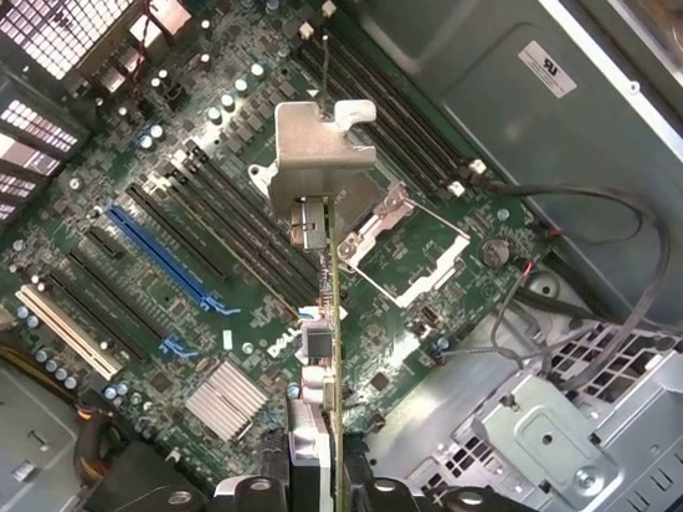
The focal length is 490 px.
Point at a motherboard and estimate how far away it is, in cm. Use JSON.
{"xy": [157, 286], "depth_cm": 34.3}
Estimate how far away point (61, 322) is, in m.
0.331
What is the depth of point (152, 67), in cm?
32.5
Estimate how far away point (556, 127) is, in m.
0.260
